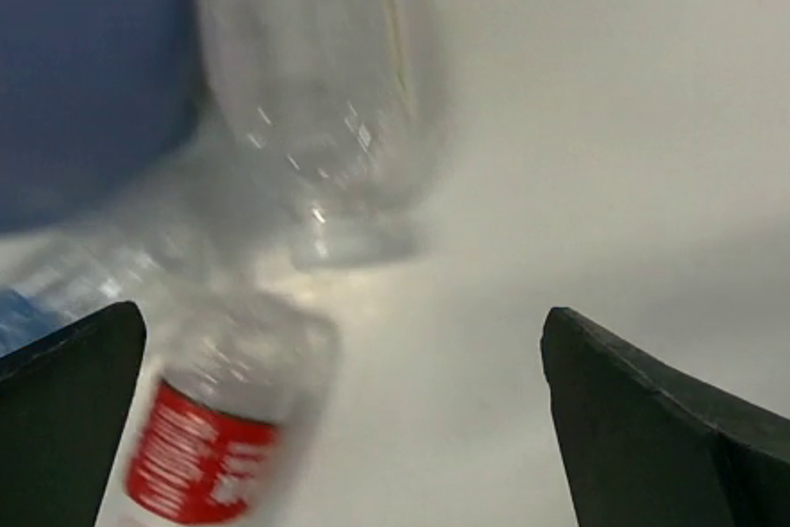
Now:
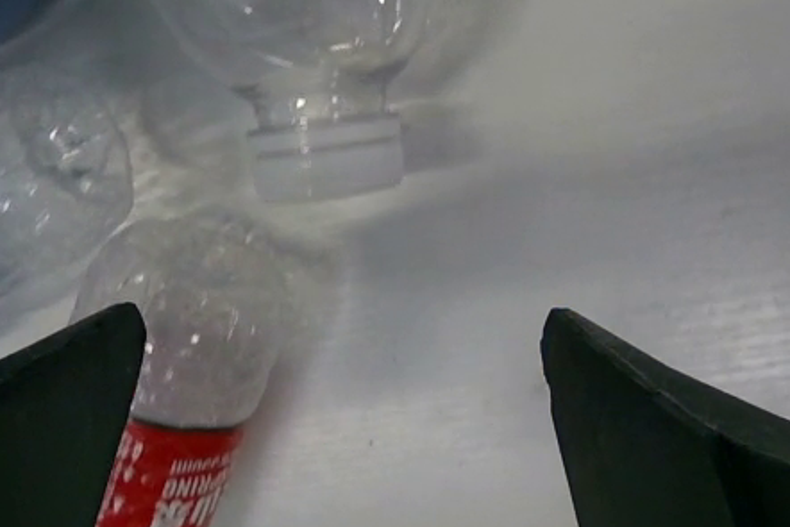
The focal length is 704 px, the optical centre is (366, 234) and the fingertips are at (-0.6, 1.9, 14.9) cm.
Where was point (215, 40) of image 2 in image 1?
[269, 171]
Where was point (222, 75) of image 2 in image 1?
[273, 195]
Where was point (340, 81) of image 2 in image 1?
[344, 198]
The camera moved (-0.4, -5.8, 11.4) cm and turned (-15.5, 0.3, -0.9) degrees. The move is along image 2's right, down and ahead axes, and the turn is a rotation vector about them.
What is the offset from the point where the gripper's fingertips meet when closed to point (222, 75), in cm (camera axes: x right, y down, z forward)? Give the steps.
Same point in image 1: (273, 195)
Lens distortion: small
Corrected for the turn = (273, 195) rotated by (15.5, -0.3, 0.9) degrees = (266, -6)
Disparity in y = -6 − 75 = -81 px
Pixels from centre = -6 − 234 = -240 px
Depth = (focal length × move down − pixels from centre × move ahead) / disparity = (704 × (-5.8) − (-240) × 11.4) / (-81) = (-4083.2 − (-2736)) / (-81) = -1347.2 / (-81) = 16.6 cm
Right of the camera = (x − centre x) × depth / focal length = (222 − 366) × 16.6 / 704 = -3.4 cm
Down from the camera = (y − centre y) × depth / focal length = (75 − 234) × 16.6 / 704 = -3.7 cm
From the fingertips = (right, down, depth) − fingertips = (-3.4, -3.7, 16.6) − (-0.6, 1.9, 14.9) = (-2.8, -5.6, 1.7) cm
Is that point where the fingertips would close? no
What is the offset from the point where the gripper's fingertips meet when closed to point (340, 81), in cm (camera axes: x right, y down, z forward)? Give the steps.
Same point in image 1: (344, 198)
Lens distortion: small
Corrected for the turn = (344, 198) rotated by (15.5, -0.3, 0.9) degrees = (341, -1)
Disparity in y = -1 − 81 = -82 px
Pixels from centre = -1 − 234 = -235 px
Depth = (focal length × move down − pixels from centre × move ahead) / disparity = (704 × (-5.8) − (-235) × 11.4) / (-82) = (-4083.2 − (-2679)) / (-82) = -1404.2 / (-82) = 17.1 cm
Right of the camera = (x − centre x) × depth / focal length = (340 − 366) × 17.1 / 704 = -0.6 cm
Down from the camera = (y − centre y) × depth / focal length = (81 − 234) × 17.1 / 704 = -3.7 cm
From the fingertips = (right, down, depth) − fingertips = (-0.6, -3.7, 17.1) − (-0.6, 1.9, 14.9) = (0.0, -5.6, 2.2) cm
Is that point where the fingertips would close? no
